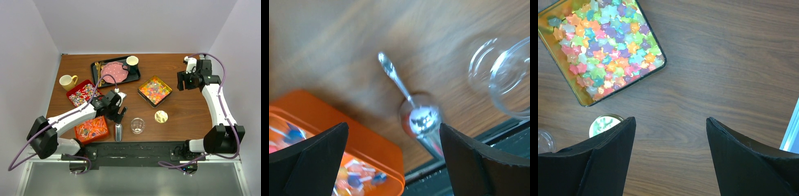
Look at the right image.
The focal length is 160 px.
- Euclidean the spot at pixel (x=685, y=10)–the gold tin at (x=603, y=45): 169mm
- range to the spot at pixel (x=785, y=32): 304mm
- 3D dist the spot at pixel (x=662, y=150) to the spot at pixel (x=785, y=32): 340mm
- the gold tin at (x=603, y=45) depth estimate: 300mm
